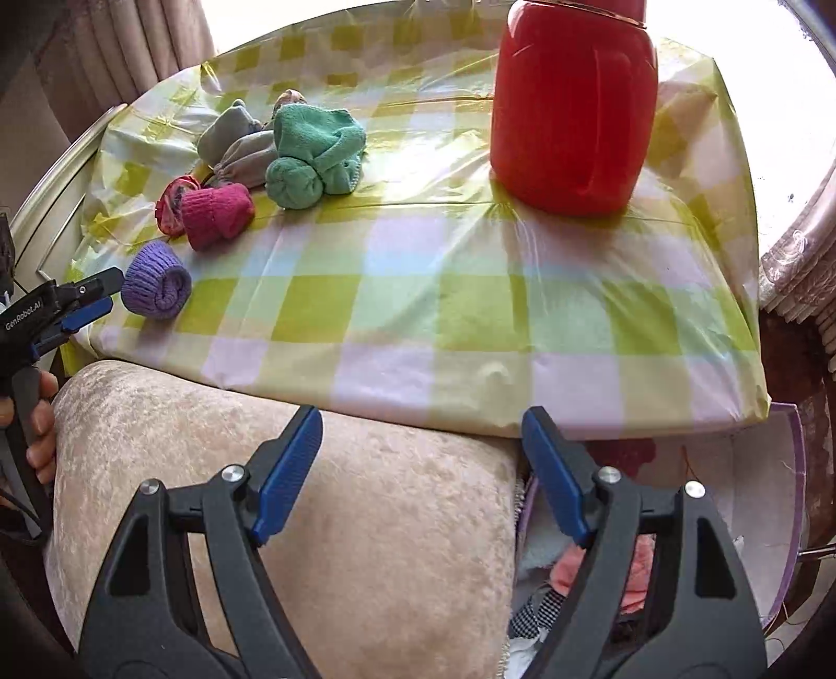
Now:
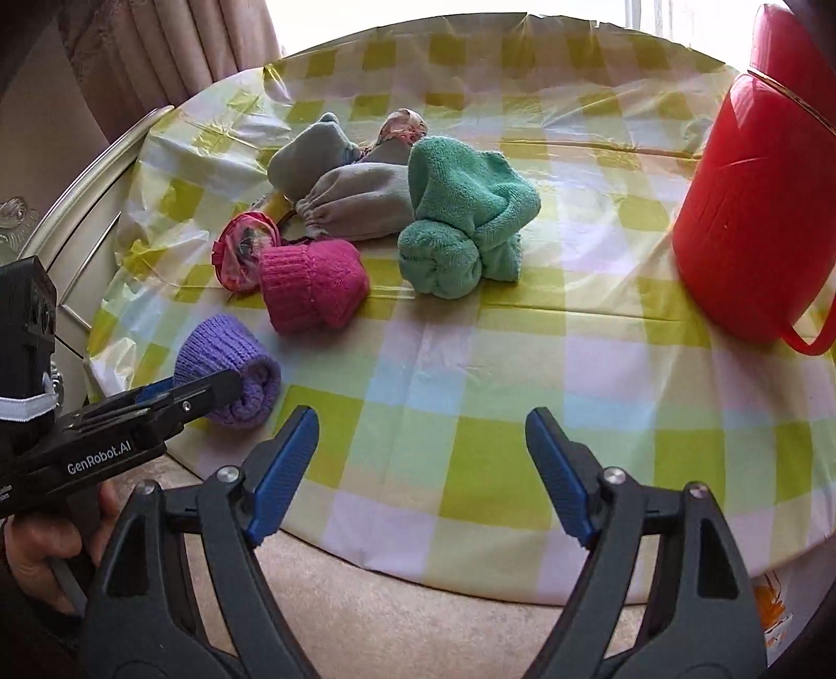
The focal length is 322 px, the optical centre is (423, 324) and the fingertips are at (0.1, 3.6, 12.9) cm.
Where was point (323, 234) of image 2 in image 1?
[228, 184]
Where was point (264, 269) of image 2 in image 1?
[184, 203]
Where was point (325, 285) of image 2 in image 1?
[221, 209]
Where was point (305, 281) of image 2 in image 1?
[208, 207]
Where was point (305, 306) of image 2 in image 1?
[208, 224]
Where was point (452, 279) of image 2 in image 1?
[296, 192]
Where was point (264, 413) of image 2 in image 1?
[179, 305]
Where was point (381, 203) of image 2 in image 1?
[268, 157]
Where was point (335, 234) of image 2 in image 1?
[236, 181]
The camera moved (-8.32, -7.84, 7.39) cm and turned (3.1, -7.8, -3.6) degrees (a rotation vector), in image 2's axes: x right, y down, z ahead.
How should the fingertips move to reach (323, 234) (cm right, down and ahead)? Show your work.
Match in image 1: (228, 184)
Lens distortion: too large to triangulate
Estimated depth ≈ 25.4 cm
Right of the camera ≈ -8.4 cm
Down from the camera ≈ -7.6 cm
From the fingertips = (right, down, depth) − fingertips = (-8.4, -7.6, 25.4) − (0.1, 3.6, 12.9) = (-8.5, -11.2, 12.5) cm
Is that point where the fingertips would close? no
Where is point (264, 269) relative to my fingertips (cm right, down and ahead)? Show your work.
Match in image 1: (184, 203)
Lens distortion: too large to triangulate
Estimated depth ≈ 18.1 cm
Right of the camera ≈ -9.8 cm
Down from the camera ≈ -3.4 cm
From the fingertips = (right, down, depth) − fingertips = (-9.8, -3.4, 18.1) − (0.1, 3.6, 12.9) = (-9.9, -7.0, 5.2) cm
Is that point where the fingertips would close? no
